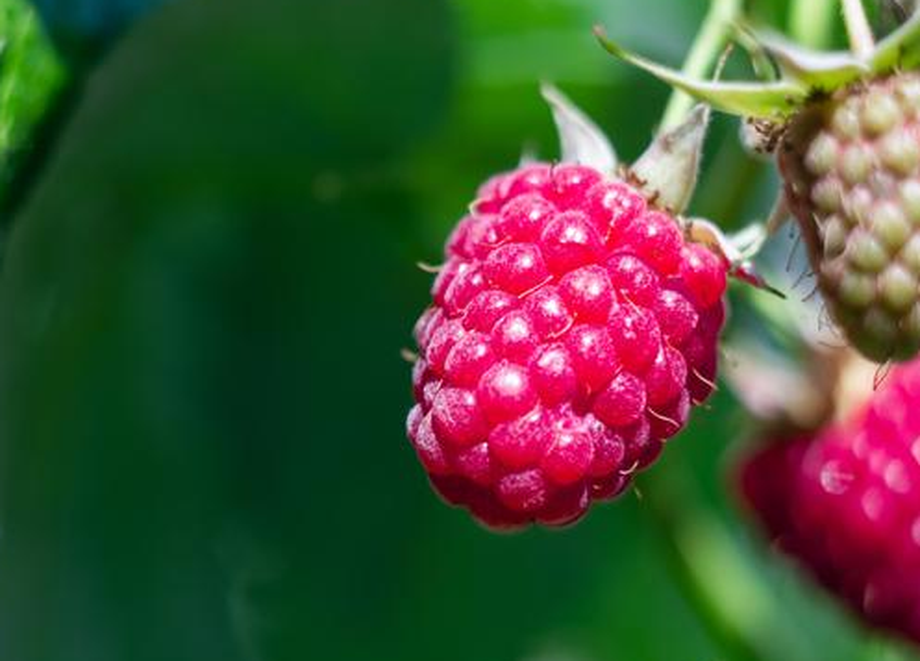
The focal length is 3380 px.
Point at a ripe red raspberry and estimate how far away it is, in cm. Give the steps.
Location: (559, 347)
Endpoints: (485, 524), (626, 184)
Apparent size = √((626 − 485)² + (524 − 184)²) = 368 px
Actual size ≈ 2.1 cm
Depth = focal length × actual size ÷ apparent size = 3380 × 2.1 ÷ 368 = 19.3 cm
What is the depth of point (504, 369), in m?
0.191
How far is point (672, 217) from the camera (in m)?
0.200
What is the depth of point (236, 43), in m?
0.245
